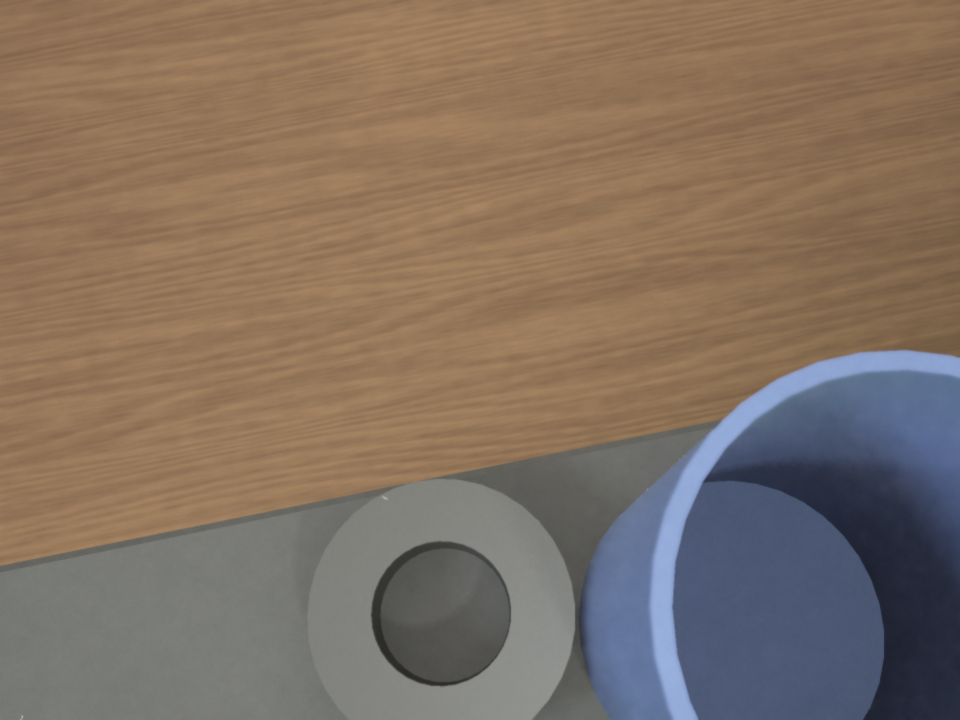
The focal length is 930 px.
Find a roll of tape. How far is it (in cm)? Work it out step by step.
Position in the image: (412, 533)
Endpoints: (309, 599), (573, 599)
Size in the image = 573 − 309 = 264 px
True size ≈ 6.0 cm
Distance from the camera = focal length × true size ÷ size in the image = 930 × 6.0 ÷ 264 = 21.1 cm
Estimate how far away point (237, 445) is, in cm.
103.7
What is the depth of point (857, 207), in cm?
111.2
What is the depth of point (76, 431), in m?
1.044
